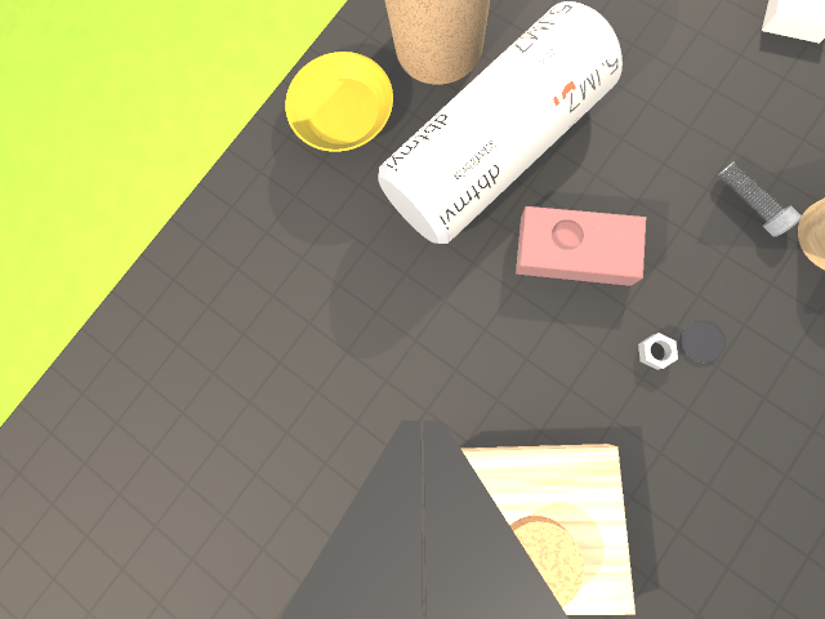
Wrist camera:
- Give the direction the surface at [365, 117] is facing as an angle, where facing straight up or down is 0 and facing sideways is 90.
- around 0°
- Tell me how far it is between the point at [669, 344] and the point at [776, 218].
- around 8.7 centimeters
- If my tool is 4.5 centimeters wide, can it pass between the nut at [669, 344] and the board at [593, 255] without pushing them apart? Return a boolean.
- false
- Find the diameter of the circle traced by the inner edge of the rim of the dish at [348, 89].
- around 6.1 centimeters
